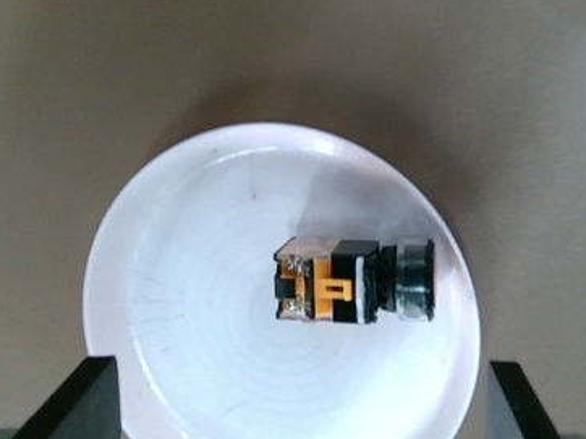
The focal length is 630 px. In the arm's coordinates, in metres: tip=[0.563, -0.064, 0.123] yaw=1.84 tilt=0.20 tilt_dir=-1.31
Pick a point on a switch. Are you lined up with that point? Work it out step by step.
Switch: at (355, 285)
Where the gripper would land: (368, 266)
Error right in the image ≈ -0.005 m
Error up in the image ≈ -0.008 m
Image right, in the arm's axes = (cos(yaw), sin(yaw)) = (cos(1.84), sin(1.84)) = (-0.266, 0.964)
Image up, in the arm's axes = (-sin(yaw), cos(yaw)) = (-0.964, -0.266)
Move = error right × image right + error up × image up = -0.005 × (-0.266, 0.964) + (-0.008) × (-0.964, -0.266) = (0.009, -0.003) m
Target = tip + move = (0.563, -0.064) + (0.009, -0.003) = (0.572, -0.067) m
Distance to move = √(0.009² + (-0.003)²) = 0.009 m
Lined up (within 0.02 m)? 0.009 < 0.02, so yes
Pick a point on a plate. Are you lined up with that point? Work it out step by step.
Plate: at (201, 407)
Where the gripper would land: (368, 266)
Error right in the image ≈ -0.090 m
Error up in the image ≈ -0.086 m
Image right, in the arm's axes = (cos(yaw), sin(yaw)) = (cos(1.84), sin(1.84)) = (-0.266, 0.964)
Image up, in the arm's axes = (-sin(yaw), cos(yaw)) = (-0.964, -0.266)
Move = error right × image right + error up × image up = -0.090 × (-0.266, 0.964) + (-0.086) × (-0.964, -0.266) = (0.107, -0.064) m
Target = tip + move = (0.563, -0.064) + (0.107, -0.064) = (0.670, -0.128) m
Distance to move = √(0.107² + (-0.064)²) = 0.125 m
Lined up (within 0.02 m)? 0.125 ≥ 0.02, so no
